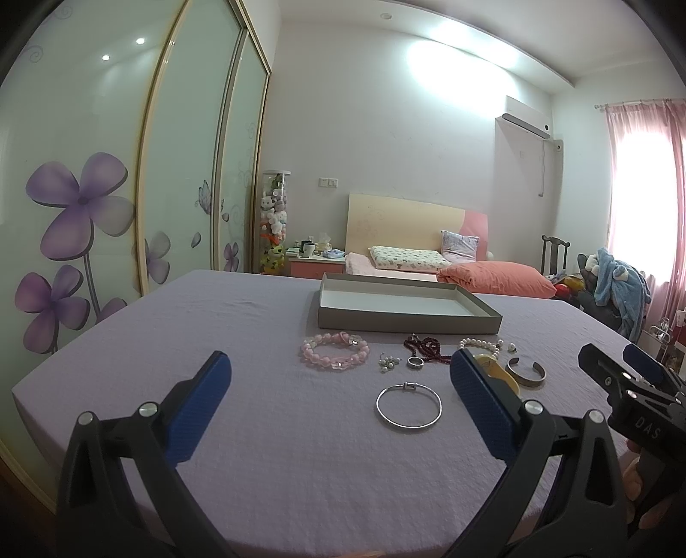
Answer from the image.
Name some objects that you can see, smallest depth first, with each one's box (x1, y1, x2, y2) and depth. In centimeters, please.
silver ring: [407, 356, 424, 370]; 32.8 cm
dark red bead necklace: [403, 334, 451, 364]; 35.8 cm
white pearl bracelet: [459, 338, 504, 360]; 36.0 cm
pink bead bracelet: [301, 332, 370, 370]; 36.4 cm
pink pillow: [437, 261, 557, 299]; 133.1 cm
white air conditioner: [502, 96, 552, 140]; 201.9 cm
dark wooden chair: [540, 235, 571, 275]; 211.7 cm

